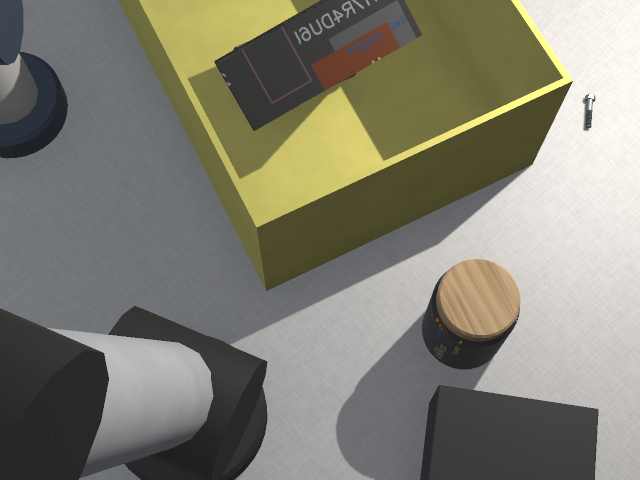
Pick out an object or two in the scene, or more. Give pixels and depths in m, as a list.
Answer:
- box (313, 54): 0.864 m

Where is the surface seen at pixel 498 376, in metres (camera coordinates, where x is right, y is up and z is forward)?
(0.168, -0.128, 0.929)

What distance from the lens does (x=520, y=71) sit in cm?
92.2

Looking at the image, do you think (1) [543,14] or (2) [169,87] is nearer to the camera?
(2) [169,87]

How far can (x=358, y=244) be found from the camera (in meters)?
0.965

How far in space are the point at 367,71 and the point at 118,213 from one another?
0.975ft

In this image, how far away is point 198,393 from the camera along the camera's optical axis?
0.710m

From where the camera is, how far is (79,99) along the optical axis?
103.0 centimetres

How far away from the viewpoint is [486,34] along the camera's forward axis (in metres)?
0.956

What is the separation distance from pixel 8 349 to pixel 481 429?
554mm

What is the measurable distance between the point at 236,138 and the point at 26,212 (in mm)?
222

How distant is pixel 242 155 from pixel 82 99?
18.1 centimetres

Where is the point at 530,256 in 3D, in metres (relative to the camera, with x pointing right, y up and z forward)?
(0.207, -0.016, 0.971)

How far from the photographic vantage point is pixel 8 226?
98.0 centimetres

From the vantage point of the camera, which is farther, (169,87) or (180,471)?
(169,87)

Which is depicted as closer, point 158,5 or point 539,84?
point 539,84

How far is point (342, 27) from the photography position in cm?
86.2

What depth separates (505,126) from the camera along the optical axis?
0.867 meters
